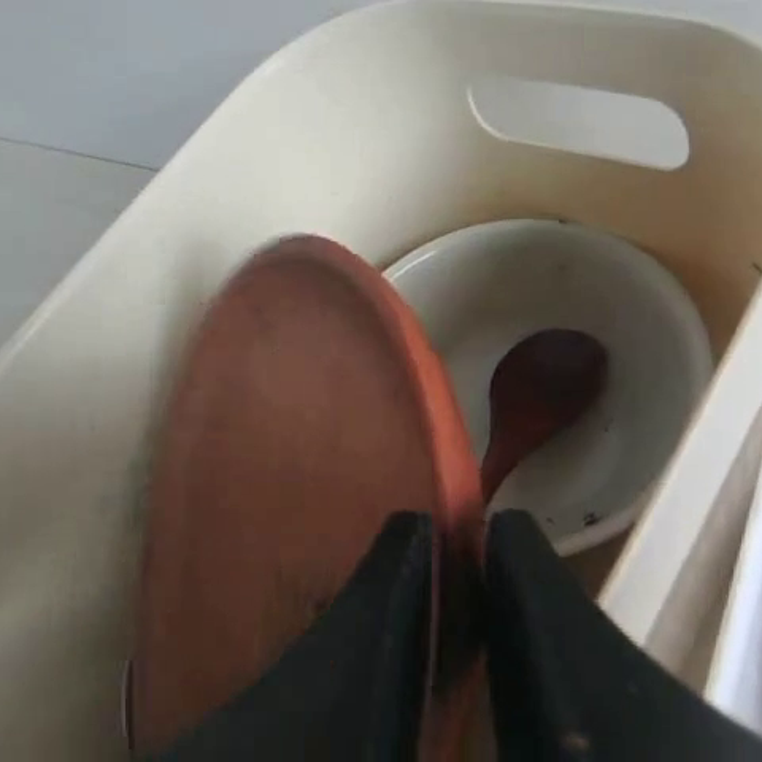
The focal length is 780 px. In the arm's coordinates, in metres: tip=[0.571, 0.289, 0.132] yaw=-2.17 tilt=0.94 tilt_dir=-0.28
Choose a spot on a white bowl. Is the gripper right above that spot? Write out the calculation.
White bowl: pixel (648, 334)
Spot straight below the gripper: (464, 570)
Error right in the image ≈ 0.019 m
Error up in the image ≈ 0.106 m
Image right, in the arm's axes = (cos(yaw), sin(yaw)) = (cos(-2.17), sin(-2.17)) = (-0.564, -0.826)
Image up, in the arm's axes = (-sin(yaw), cos(yaw)) = (0.826, -0.564)
Move = error right × image right + error up × image up = 0.019 × (-0.564, -0.826) + 0.106 × (0.826, -0.564) = (0.077, -0.075) m
Goal = tip + move = (0.571, 0.289) + (0.077, -0.075) = (0.648, 0.214) m
Length of the move = √(0.077² + (-0.075)²) = 0.107 m
Lined up (within 0.02 m)? 0.107 ≥ 0.02, so no
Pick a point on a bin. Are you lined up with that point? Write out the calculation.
Bin: pixel (743, 208)
Spot straight below the gripper: (464, 570)
Error right in the image ≈ 0.053 m
Error up in the image ≈ 0.112 m
Image right, in the arm's axes = (cos(yaw), sin(yaw)) = (cos(-2.17), sin(-2.17)) = (-0.564, -0.826)
Image up, in the arm's axes = (-sin(yaw), cos(yaw)) = (0.826, -0.564)
Move = error right × image right + error up × image up = 0.053 × (-0.564, -0.826) + 0.112 × (0.826, -0.564) = (0.063, -0.107) m
Goal = tip + move = (0.571, 0.289) + (0.063, -0.107) = (0.634, 0.182) m
Length of the move = √(0.063² + (-0.107)²) = 0.124 m
Lined up (within 0.02 m)? 0.124 ≥ 0.02, so no
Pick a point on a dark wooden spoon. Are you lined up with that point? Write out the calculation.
Dark wooden spoon: pixel (540, 389)
Spot straight below the gripper: (464, 570)
Error right in the image ≈ -0.021 m, after correcting for the viewing angle (in raw pixels, the point is right of the landing spot)
Error up in the image ≈ 0.095 m
Image right, in the arm's axes = (cos(yaw), sin(yaw)) = (cos(-2.17), sin(-2.17)) = (-0.564, -0.826)
Image up, in the arm's axes = (-sin(yaw), cos(yaw)) = (0.826, -0.564)
Move = error right × image right + error up × image up = -0.021 × (-0.564, -0.826) + 0.095 × (0.826, -0.564) = (0.090, -0.036) m
Goal = tip + move = (0.571, 0.289) + (0.090, -0.036) = (0.661, 0.253) m
Length of the move = √(0.090² + (-0.036)²) = 0.097 m
Lined up (within 0.02 m)? 0.097 ≥ 0.02, so no
